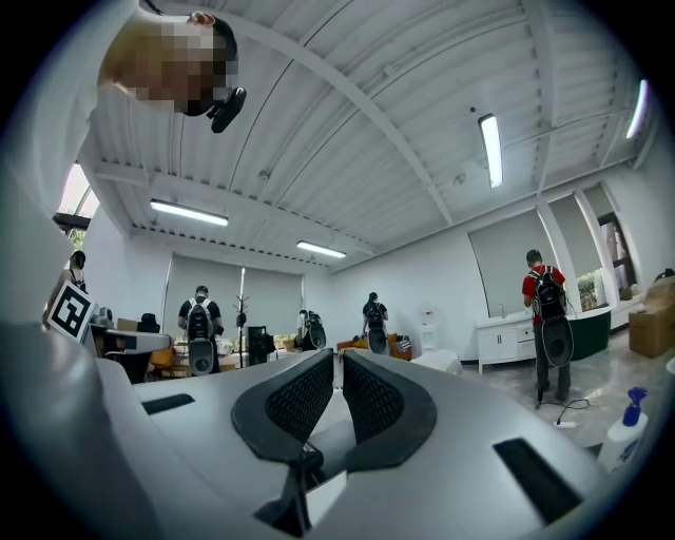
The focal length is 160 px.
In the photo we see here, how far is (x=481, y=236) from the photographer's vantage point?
7.733 ft

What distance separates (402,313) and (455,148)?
3024 millimetres

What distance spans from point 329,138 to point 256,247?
114.47 inches

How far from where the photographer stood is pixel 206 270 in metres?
2.93

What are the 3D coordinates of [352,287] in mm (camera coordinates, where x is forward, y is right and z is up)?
(4395, 354, -465)

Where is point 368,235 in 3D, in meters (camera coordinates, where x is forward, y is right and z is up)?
(3.351, 0.615, 0.758)

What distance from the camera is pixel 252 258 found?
11.771 feet

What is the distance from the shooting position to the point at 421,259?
312.5cm

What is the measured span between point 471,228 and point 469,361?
2.42 meters

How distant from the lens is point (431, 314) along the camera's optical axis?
102.47 inches

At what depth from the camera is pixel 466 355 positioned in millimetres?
2135

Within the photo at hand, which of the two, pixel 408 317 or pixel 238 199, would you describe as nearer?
pixel 238 199

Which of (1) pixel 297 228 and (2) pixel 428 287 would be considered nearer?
(1) pixel 297 228

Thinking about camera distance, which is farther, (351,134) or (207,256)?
(207,256)

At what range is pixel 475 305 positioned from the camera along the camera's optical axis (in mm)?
2248

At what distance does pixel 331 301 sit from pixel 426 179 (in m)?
4.05

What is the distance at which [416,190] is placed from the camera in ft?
6.80

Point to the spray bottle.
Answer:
(624, 427)
